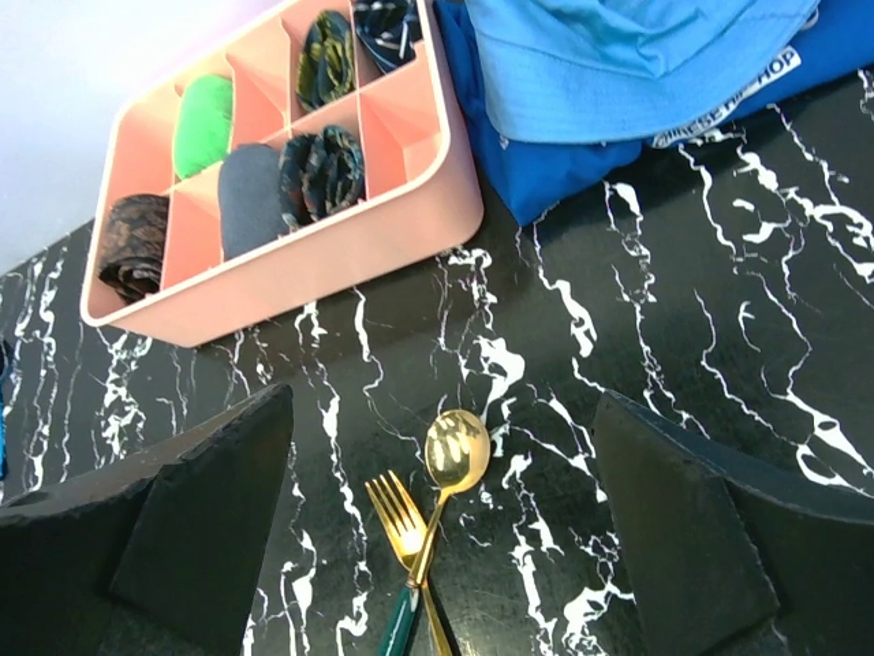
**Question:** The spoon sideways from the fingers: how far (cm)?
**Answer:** Right: 1.0 cm.

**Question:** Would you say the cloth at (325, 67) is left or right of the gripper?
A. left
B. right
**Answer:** A.

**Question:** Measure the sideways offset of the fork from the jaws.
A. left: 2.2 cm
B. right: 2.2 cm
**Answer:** A.

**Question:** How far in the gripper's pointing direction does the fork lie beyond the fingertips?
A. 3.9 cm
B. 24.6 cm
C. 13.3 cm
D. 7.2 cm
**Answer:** A.

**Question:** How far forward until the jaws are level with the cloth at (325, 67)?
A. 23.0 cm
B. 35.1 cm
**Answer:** B.

